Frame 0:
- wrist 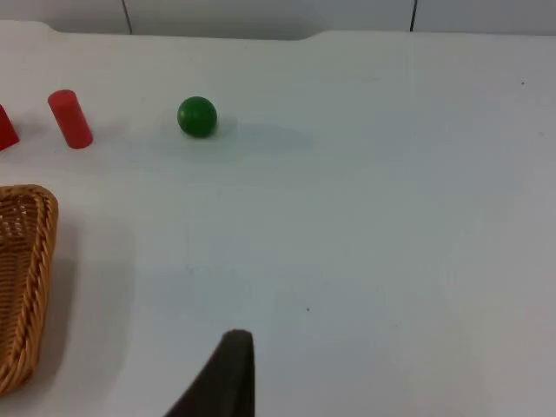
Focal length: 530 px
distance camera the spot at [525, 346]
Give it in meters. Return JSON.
{"value_m": 0.418}
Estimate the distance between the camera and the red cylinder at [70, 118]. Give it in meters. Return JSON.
{"value_m": 0.567}
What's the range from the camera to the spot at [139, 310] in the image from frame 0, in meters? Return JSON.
{"value_m": 0.451}
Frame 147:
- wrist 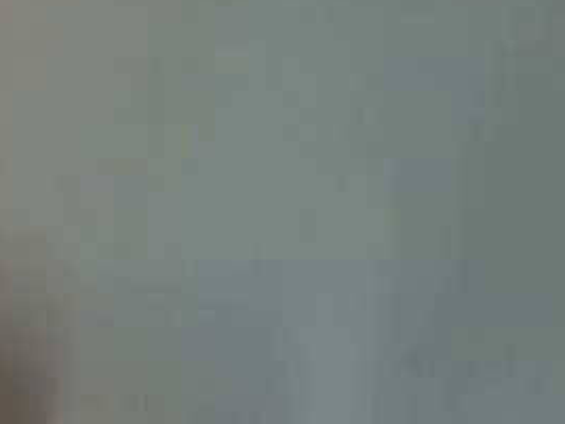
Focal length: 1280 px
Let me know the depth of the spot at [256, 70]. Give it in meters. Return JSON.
{"value_m": 0.434}
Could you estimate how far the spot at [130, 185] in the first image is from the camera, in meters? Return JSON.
{"value_m": 0.554}
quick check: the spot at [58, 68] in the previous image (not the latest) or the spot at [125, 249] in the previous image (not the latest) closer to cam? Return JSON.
{"value": "spot at [125, 249] in the previous image (not the latest)"}
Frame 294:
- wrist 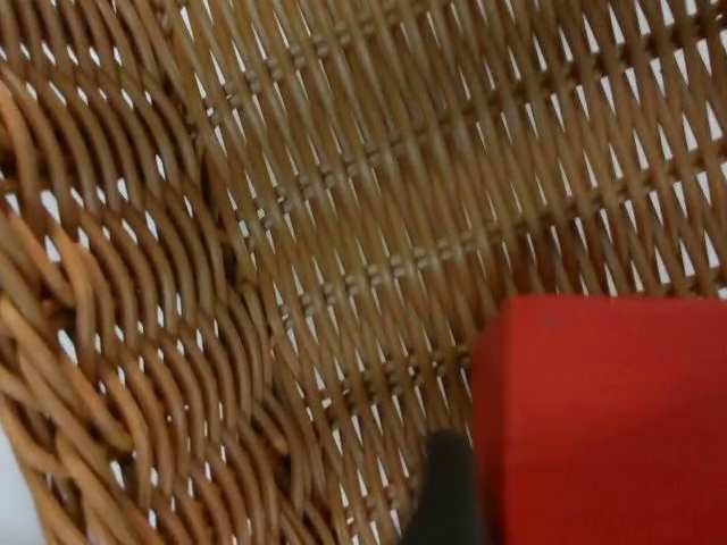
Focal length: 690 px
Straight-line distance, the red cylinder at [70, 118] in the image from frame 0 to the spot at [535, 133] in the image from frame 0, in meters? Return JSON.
{"value_m": 0.503}
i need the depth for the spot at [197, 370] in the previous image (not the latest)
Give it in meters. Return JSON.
{"value_m": 0.408}
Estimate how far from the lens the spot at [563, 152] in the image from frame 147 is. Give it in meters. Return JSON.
{"value_m": 0.403}
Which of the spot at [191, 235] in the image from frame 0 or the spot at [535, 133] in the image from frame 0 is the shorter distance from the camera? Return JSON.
{"value": "spot at [191, 235] in the image from frame 0"}
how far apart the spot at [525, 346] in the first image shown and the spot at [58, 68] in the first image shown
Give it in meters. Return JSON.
{"value_m": 0.638}
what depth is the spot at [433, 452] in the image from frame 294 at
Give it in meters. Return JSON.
{"value_m": 0.107}
